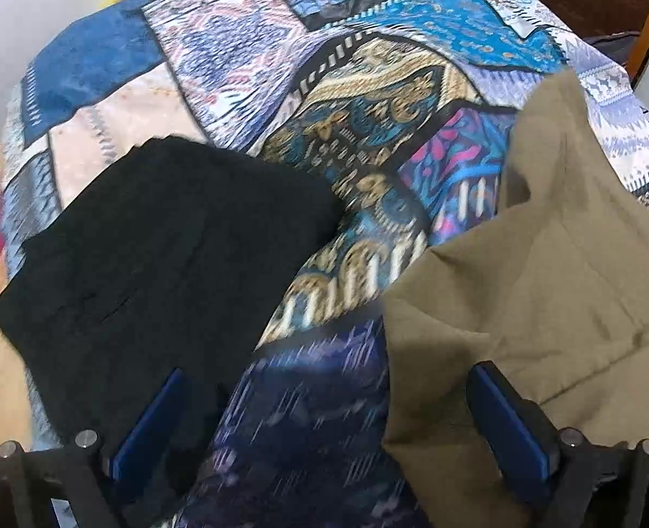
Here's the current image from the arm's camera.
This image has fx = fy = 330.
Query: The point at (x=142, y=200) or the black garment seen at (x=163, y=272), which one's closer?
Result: the black garment seen at (x=163, y=272)
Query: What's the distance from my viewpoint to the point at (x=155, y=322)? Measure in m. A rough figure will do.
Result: 0.18 metres
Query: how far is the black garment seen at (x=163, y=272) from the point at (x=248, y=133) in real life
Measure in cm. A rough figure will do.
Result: 14 centimetres
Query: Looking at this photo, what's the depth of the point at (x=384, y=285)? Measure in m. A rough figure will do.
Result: 0.12 metres
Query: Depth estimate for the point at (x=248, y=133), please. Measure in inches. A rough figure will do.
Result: 10 inches
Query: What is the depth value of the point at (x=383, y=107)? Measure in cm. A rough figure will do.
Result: 16 centimetres
